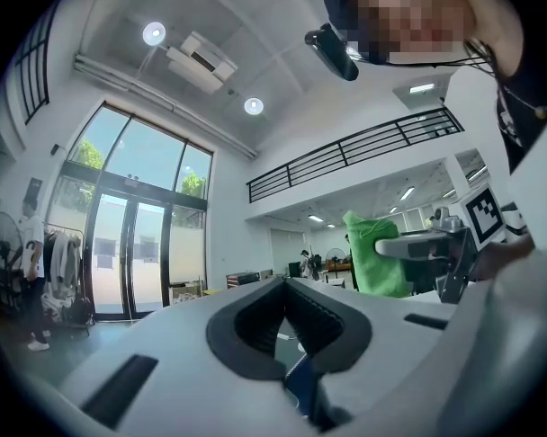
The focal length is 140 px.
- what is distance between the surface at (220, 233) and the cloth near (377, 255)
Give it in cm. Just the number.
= 359.8
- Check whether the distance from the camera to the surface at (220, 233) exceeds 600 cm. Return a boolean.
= false
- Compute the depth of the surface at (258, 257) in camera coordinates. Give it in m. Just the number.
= 4.288
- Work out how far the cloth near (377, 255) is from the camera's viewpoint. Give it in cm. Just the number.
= 17.8
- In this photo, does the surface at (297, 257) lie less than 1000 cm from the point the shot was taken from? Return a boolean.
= true
